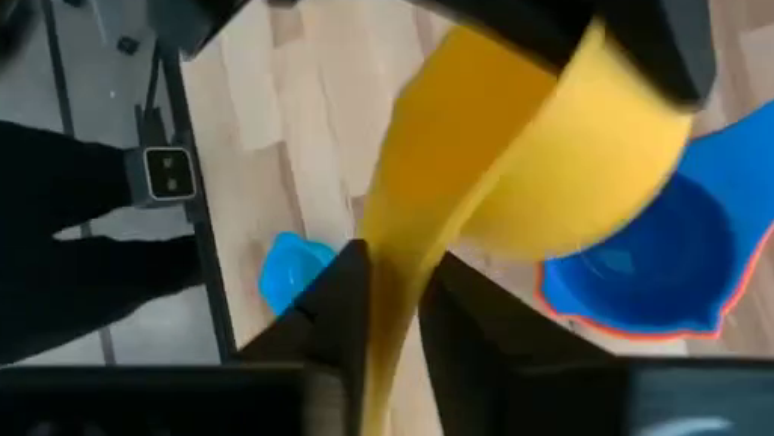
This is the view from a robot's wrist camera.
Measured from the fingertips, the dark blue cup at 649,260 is 180 mm away.
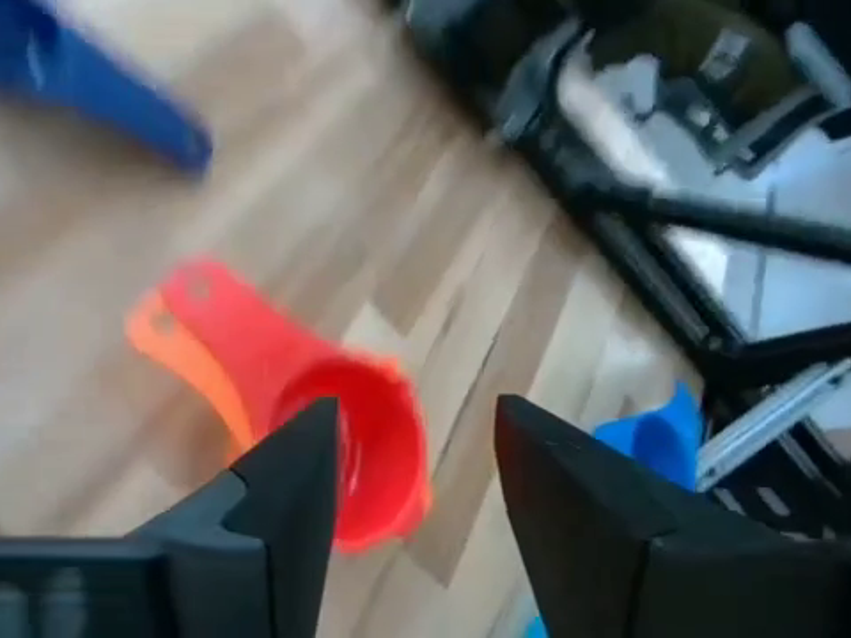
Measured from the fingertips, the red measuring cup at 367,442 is 168 mm away.
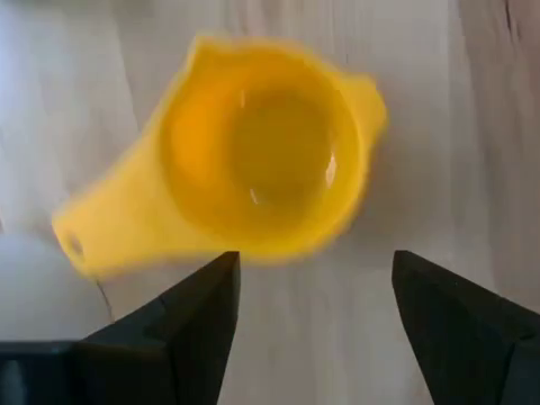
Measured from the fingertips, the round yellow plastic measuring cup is 61 mm away.
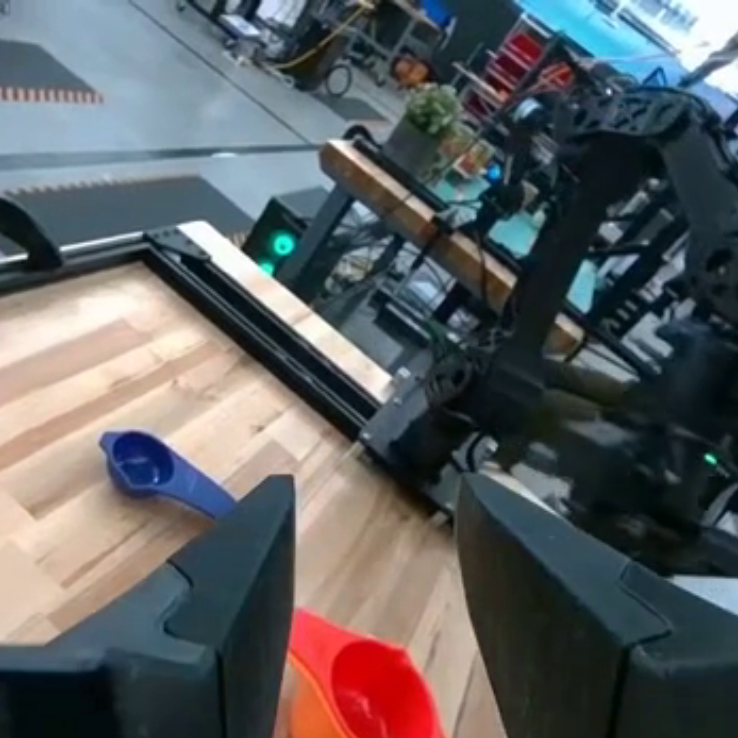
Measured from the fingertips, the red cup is 375 mm away.
